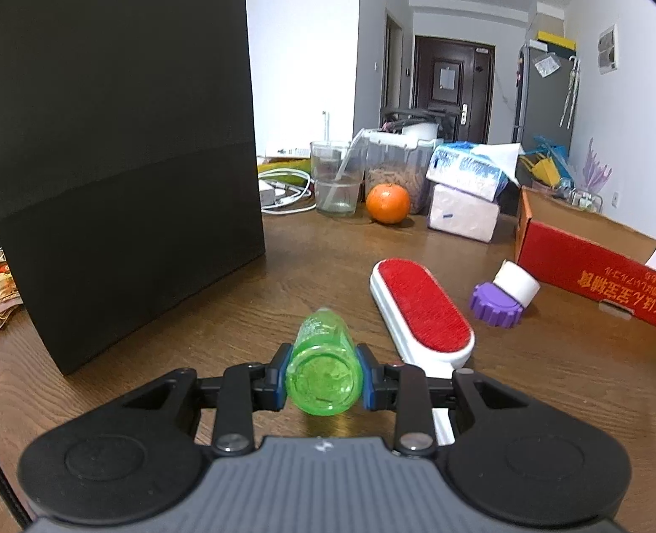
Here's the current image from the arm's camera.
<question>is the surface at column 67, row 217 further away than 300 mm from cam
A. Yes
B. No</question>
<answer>B</answer>
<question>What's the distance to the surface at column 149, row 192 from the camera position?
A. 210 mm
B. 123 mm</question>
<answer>A</answer>
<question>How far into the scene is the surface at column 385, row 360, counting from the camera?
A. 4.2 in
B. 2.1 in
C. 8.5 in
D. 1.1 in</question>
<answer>C</answer>
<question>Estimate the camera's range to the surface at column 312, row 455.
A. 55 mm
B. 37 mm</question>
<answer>A</answer>
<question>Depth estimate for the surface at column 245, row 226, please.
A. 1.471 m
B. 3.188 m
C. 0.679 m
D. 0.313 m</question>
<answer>D</answer>
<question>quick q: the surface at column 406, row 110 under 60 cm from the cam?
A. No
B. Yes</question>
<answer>B</answer>
